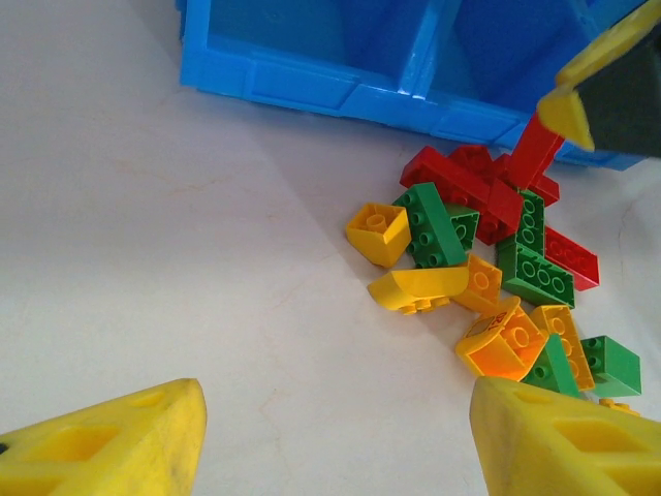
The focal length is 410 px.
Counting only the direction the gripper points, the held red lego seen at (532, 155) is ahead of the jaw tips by 20.5 cm.
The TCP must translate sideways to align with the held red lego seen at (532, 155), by 13.3 cm to the right.
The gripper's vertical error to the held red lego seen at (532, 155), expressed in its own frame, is 1.0 cm up.
